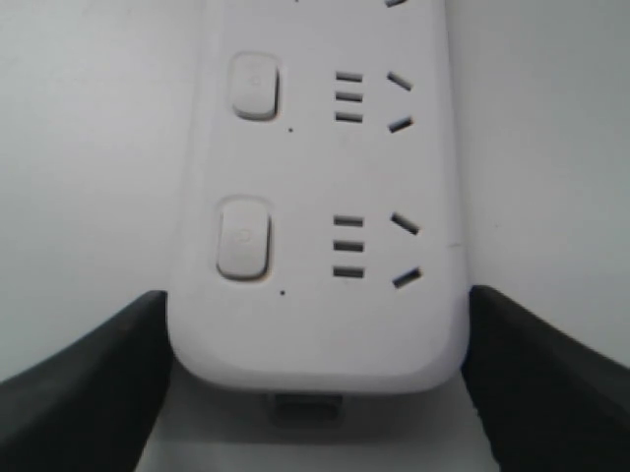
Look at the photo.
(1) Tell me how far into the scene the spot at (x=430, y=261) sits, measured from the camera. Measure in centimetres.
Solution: The spot at (x=430, y=261) sits about 11.9 centimetres away.
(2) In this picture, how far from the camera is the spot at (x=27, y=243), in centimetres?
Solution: Approximately 13.4 centimetres.
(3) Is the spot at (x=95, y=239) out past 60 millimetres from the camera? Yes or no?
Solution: Yes
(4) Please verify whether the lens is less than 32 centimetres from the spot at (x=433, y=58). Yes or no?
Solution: Yes
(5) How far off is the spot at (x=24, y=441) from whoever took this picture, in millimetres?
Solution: 61 millimetres.
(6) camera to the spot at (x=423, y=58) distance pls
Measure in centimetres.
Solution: I'd say 13.9 centimetres.
